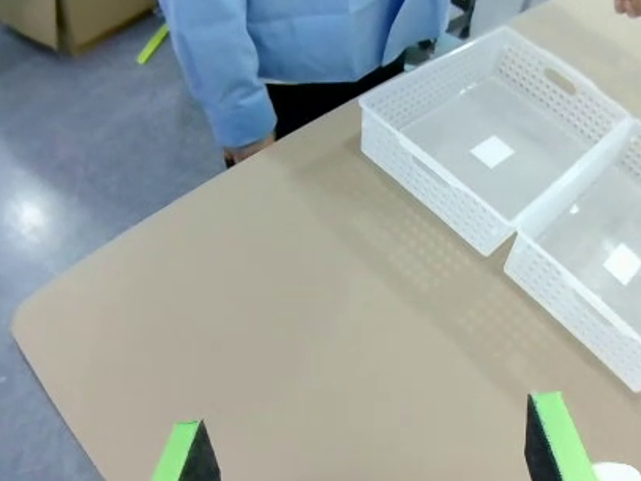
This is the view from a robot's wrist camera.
Query: Camera distance of the point at (134,231)? Roughly is fine. Don't use digits.
Result: fifty-seven centimetres
Query: How far off is the point at (160,85) from whoever took this picture? Roughly is fine. Don't use digits.
Result: two hundred three centimetres
Query: camera to the point at (188,335) distance pls
Roughly is fine. Don't use digits.
Result: fifty-one centimetres
